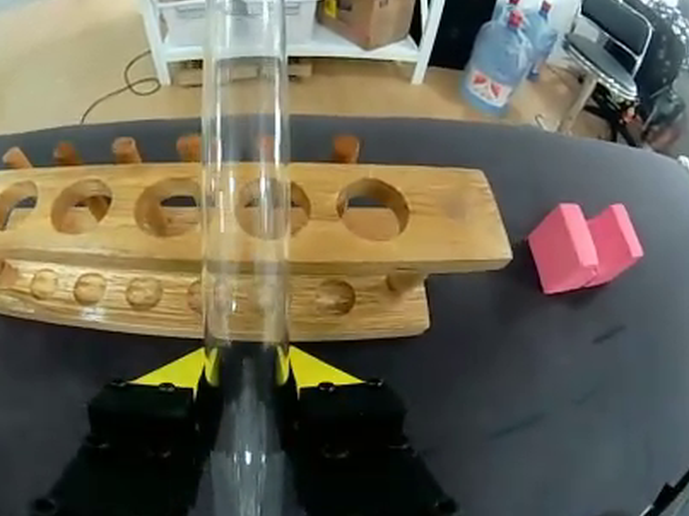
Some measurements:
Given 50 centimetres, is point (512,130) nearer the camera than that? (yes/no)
Yes
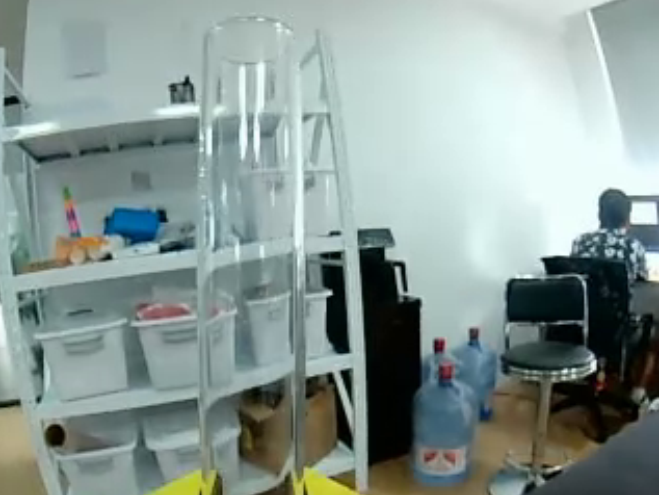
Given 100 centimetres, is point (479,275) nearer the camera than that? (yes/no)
No
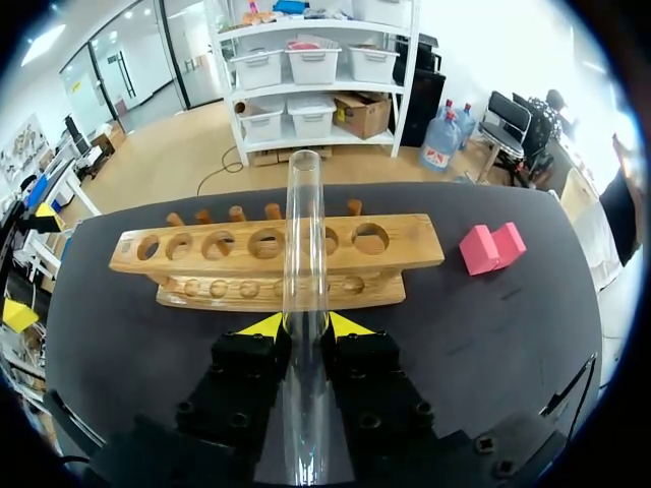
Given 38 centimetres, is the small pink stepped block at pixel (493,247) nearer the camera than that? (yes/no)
Yes
